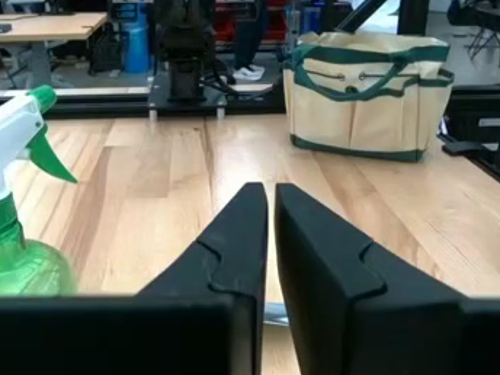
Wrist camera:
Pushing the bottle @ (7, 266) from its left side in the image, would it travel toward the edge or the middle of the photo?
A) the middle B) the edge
A
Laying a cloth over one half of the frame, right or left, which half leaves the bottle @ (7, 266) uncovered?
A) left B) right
B
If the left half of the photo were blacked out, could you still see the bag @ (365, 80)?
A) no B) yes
B
